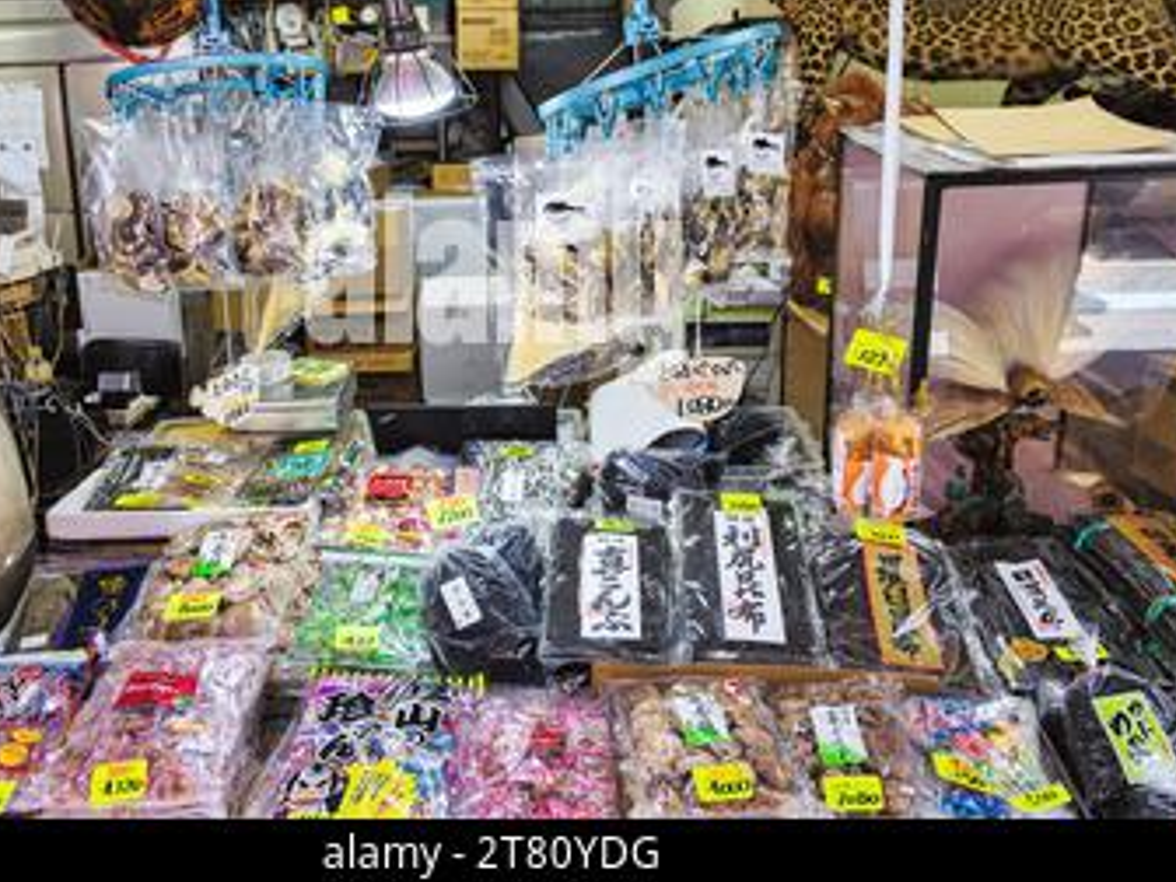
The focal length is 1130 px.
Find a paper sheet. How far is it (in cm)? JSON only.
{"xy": [1041, 131], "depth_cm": 168.8}
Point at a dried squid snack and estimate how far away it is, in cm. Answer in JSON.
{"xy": [162, 733], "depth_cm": 132.5}
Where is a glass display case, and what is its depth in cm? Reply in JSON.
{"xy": [1041, 316], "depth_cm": 176.7}
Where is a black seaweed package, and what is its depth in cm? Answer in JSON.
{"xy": [1132, 750], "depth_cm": 126.6}
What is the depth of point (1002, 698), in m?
1.370
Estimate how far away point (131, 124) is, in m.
1.654
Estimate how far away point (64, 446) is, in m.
2.328
